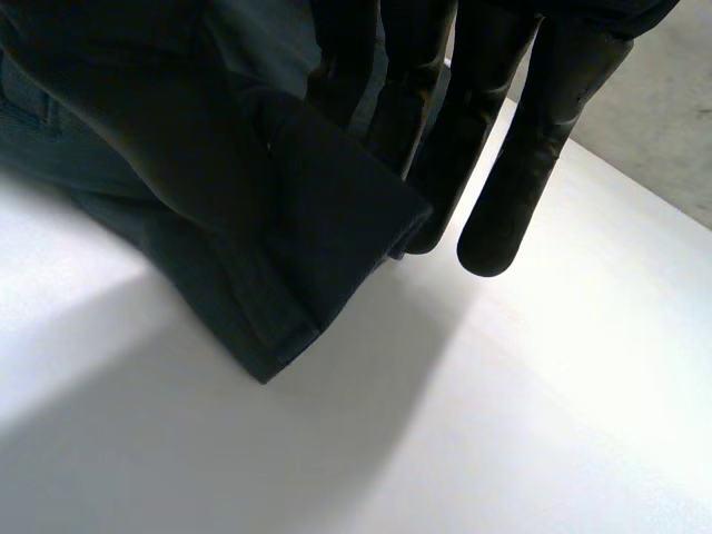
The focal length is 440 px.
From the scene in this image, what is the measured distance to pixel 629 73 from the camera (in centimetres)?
55.8

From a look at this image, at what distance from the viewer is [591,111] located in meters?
0.593

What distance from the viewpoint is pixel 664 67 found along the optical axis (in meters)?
0.538

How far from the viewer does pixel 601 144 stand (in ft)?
1.978

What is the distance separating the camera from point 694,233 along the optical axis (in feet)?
1.827

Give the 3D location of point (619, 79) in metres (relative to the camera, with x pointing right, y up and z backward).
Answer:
(0.348, 0.239, -0.565)

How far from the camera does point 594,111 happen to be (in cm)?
59.2

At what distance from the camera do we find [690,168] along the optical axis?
0.563 metres

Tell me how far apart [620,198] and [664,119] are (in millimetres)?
122

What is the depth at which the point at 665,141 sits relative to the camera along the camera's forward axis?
0.565 m

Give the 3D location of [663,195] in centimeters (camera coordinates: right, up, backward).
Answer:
(42.1, 9.2, -58.7)

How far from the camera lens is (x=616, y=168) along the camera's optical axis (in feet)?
1.987

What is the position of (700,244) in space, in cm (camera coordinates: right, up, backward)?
(43.7, 2.4, -54.4)
